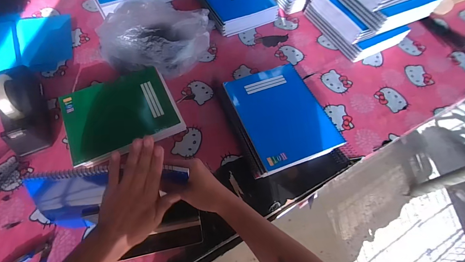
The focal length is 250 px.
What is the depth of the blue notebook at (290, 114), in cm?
61.5
